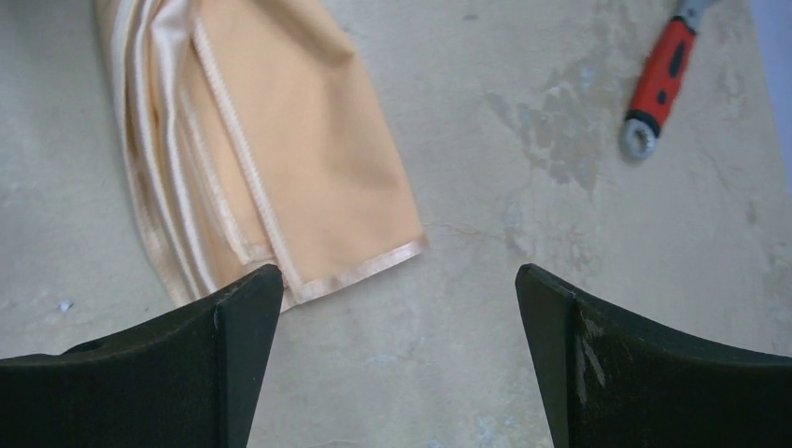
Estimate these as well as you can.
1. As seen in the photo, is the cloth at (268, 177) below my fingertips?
no
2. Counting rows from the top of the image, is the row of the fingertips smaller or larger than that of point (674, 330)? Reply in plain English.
The row number is smaller for the fingertips.
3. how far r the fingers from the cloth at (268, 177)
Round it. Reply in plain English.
roughly 11 cm
